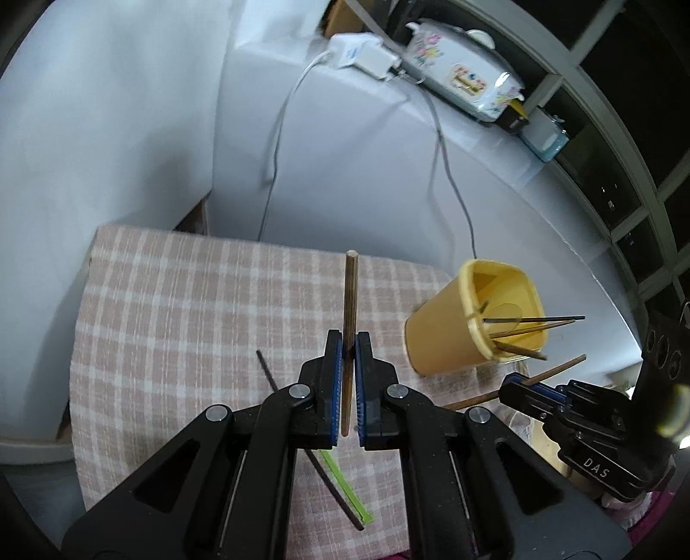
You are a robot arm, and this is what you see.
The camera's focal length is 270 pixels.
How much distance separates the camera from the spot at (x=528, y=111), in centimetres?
~71.6 centimetres.
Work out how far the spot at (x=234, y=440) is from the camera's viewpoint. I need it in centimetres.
~6.2 centimetres.
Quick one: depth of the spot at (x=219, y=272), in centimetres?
~28.9 centimetres.
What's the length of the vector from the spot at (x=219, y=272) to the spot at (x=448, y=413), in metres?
~0.288 metres.
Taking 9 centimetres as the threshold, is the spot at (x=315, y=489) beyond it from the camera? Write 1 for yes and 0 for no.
1
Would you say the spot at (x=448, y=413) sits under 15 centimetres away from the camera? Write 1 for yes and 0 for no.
1
